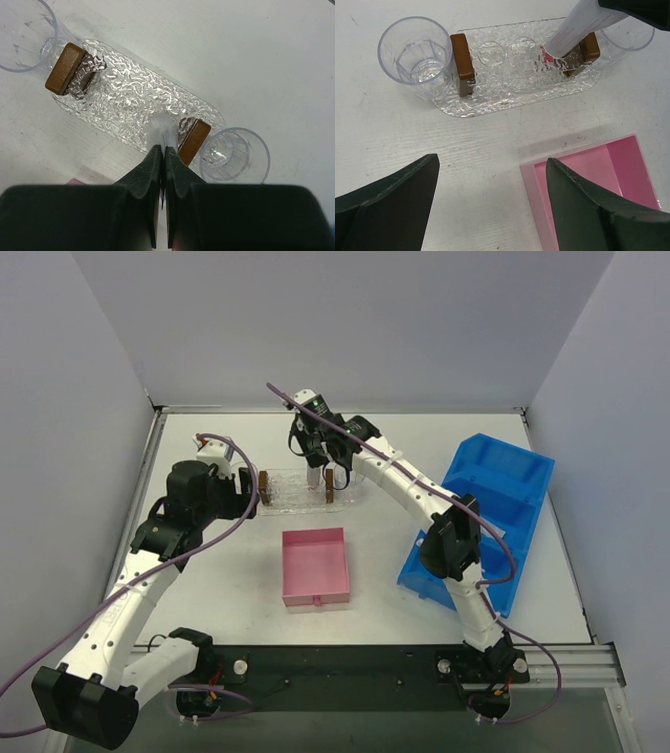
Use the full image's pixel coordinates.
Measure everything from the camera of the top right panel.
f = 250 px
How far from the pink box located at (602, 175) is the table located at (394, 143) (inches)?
12.4 in
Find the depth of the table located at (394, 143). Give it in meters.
0.346 m
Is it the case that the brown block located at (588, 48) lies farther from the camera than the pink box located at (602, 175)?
nope
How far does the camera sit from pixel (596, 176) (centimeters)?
38.0 cm
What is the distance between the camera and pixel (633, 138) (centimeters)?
32.7 cm
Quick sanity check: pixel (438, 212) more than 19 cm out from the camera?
yep
